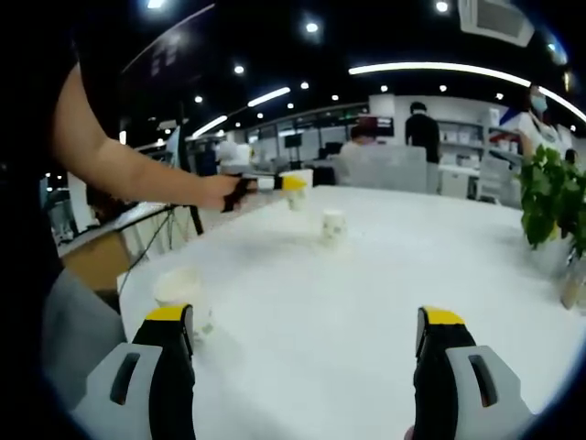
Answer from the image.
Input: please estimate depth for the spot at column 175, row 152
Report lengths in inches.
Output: ~20.4 inches
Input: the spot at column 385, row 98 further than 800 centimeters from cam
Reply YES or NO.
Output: NO
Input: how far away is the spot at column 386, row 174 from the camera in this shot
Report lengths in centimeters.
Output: ~102.3 centimeters
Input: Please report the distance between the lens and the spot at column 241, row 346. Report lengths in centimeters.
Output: ~22.4 centimeters
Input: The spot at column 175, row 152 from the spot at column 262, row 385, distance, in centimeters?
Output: ~66.9 centimeters
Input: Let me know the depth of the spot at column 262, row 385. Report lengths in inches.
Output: ~6.5 inches
